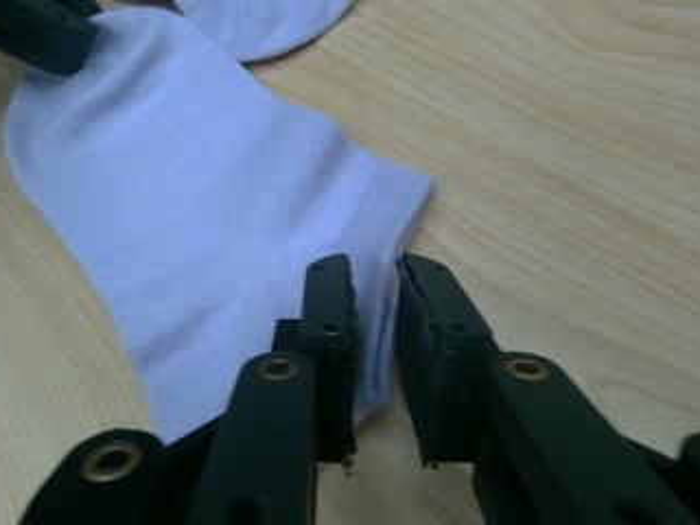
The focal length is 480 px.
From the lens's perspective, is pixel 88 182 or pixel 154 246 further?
pixel 88 182

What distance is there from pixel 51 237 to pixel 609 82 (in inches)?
6.98

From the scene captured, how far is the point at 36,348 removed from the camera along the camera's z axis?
0.131m

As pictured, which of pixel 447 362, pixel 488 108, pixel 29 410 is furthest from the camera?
pixel 488 108

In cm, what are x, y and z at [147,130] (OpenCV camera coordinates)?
(-6.8, -4.4, 15.6)

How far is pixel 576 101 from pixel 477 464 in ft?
0.368

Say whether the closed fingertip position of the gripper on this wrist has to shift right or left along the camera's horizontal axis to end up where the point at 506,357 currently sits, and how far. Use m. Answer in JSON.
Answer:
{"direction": "right", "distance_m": 0.019}

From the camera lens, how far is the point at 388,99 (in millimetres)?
151

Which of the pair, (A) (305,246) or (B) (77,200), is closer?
(A) (305,246)

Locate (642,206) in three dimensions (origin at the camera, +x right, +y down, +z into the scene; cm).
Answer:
(7.5, -1.4, 12.5)

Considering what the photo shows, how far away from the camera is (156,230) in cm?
13.1

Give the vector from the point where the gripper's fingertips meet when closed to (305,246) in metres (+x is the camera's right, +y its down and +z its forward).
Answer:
(-0.015, -0.012, 0.001)

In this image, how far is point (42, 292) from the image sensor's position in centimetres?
13.9

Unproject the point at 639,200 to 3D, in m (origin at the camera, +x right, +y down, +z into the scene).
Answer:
(0.075, -0.016, 0.125)

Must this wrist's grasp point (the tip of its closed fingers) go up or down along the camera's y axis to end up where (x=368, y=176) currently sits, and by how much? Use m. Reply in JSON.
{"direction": "up", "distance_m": 0.031}

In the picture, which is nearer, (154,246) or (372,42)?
(154,246)

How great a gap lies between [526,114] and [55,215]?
14.9 centimetres

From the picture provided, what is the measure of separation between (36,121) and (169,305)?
4.19 inches

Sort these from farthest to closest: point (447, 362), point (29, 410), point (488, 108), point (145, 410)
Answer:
point (488, 108)
point (29, 410)
point (145, 410)
point (447, 362)

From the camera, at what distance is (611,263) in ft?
0.391

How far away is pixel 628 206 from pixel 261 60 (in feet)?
0.412

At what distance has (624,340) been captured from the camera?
11.1 cm

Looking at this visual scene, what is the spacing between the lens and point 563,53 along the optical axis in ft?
0.490

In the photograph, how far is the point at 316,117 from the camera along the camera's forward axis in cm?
13.7

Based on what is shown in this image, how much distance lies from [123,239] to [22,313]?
4.0cm

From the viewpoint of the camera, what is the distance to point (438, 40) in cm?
15.9

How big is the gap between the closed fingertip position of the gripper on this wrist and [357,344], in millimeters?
21
